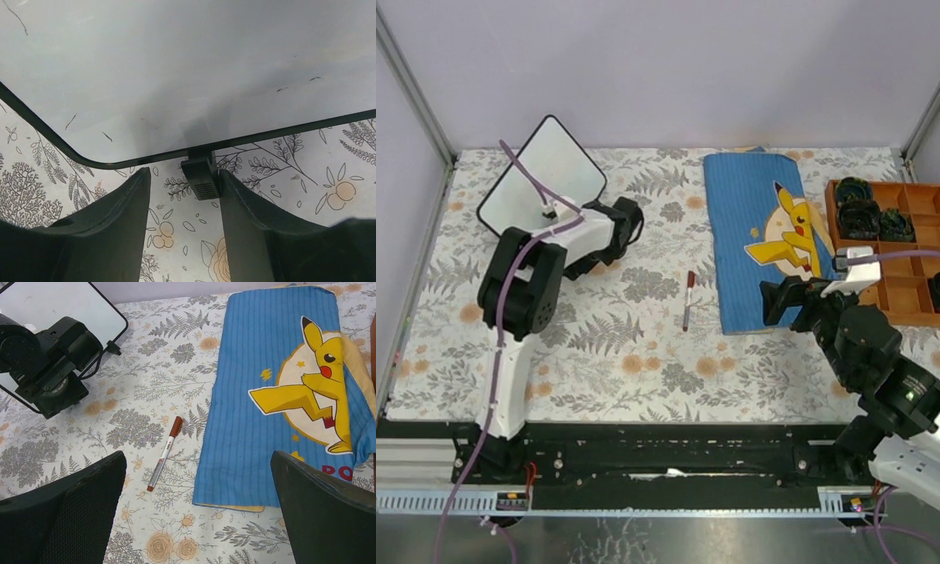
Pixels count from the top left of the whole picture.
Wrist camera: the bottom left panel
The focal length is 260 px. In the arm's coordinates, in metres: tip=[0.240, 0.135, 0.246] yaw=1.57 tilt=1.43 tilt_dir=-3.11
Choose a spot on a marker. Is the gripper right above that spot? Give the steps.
Marker: at (165, 454)
Going straight down, the gripper lands at: (245, 528)
Offset right in the picture: about -0.125 m
Offset up in the picture: about 0.124 m
Picture right, in the arm's axes = (cos(yaw), sin(yaw)) = (cos(1.57), sin(1.57)) = (0.001, 1.000)
Picture up, in the arm's axes = (-sin(yaw), cos(yaw)) = (-1.000, 0.001)
Move = offset right * picture right + offset up * picture up = -0.125 * (0.001, 1.000) + 0.124 * (-1.000, 0.001) = (-0.124, -0.125) m
Target = tip + move = (0.240, 0.135) + (-0.124, -0.125) = (0.116, 0.010) m
Distance to move = sqrt((-0.124)^2 + (-0.125)^2) = 0.176 m
Lined up (within 0.02 m)? 0.176 >= 0.02, so no
